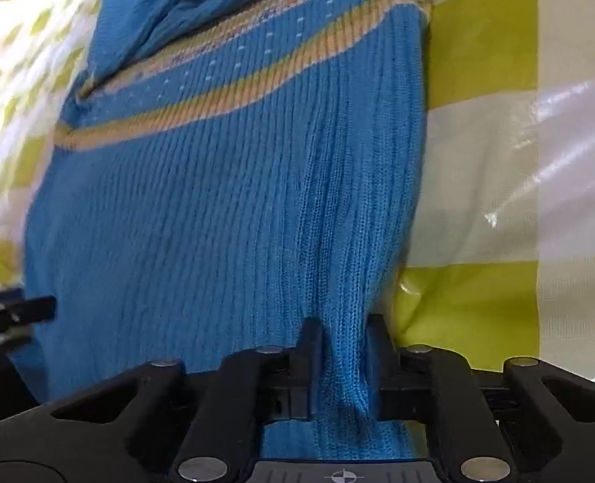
pixel (361, 53) range from camera	0.192 metres
viewer distance to pixel (329, 151)	0.185 metres
far object pixel (170, 282) vs pixel (30, 44)	pixel (30, 44)
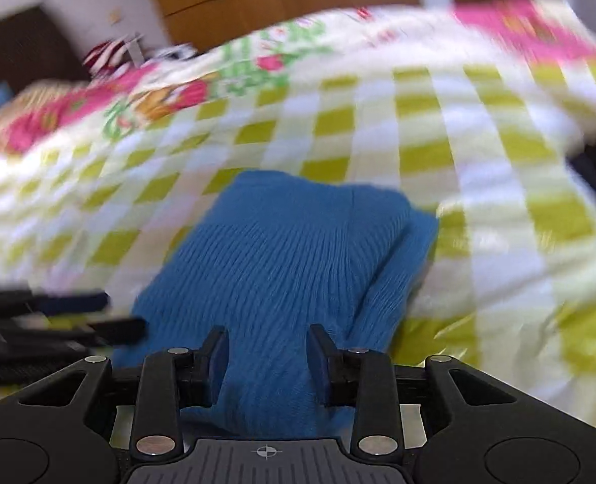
pixel (338, 207) range from camera	0.286 metres
viewer distance to pixel (339, 396)	0.092 metres
far object pixel (48, 239) vs pixel (256, 14)	pixel (256, 14)
